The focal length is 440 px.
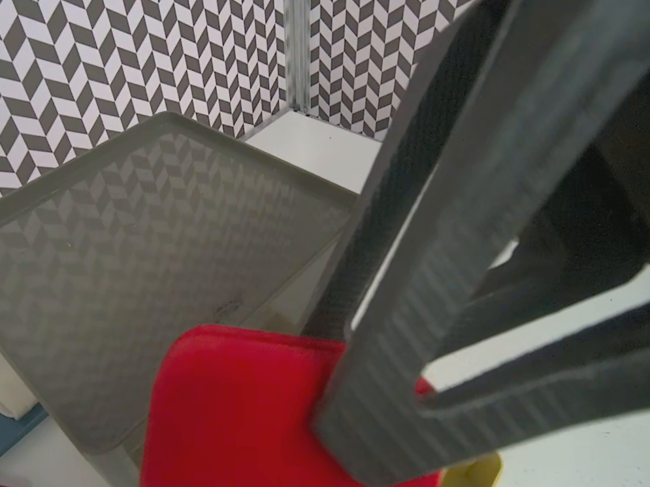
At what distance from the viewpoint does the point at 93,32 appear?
50.0 centimetres

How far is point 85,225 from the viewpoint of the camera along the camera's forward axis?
25.8 cm

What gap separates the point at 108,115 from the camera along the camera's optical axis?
0.550m

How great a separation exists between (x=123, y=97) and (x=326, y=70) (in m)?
0.390

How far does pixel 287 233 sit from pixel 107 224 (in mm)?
115

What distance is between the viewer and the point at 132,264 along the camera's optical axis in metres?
0.239

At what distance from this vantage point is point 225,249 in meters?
0.251

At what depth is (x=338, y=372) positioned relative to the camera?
6.9 cm

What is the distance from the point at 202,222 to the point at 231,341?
0.685 ft

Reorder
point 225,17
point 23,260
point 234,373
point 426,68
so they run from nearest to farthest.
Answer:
point 234,373
point 426,68
point 23,260
point 225,17

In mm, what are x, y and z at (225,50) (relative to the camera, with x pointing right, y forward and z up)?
(-161, 695, 283)

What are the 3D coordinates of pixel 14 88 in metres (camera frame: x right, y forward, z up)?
(-0.343, 0.441, 0.161)

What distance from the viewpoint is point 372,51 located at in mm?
757

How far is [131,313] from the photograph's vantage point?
21.7cm

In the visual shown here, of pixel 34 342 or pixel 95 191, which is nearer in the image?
pixel 34 342

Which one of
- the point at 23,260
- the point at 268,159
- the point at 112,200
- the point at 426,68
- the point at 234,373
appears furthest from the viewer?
the point at 268,159

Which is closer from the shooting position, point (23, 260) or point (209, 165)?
point (23, 260)

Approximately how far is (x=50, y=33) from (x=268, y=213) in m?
0.386

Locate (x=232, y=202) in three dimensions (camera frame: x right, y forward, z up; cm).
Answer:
(-6.0, 27.9, 2.4)

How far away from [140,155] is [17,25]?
0.266 metres

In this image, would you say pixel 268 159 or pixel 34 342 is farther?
pixel 268 159

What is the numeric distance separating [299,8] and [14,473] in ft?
2.474

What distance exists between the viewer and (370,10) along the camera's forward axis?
72.3 centimetres
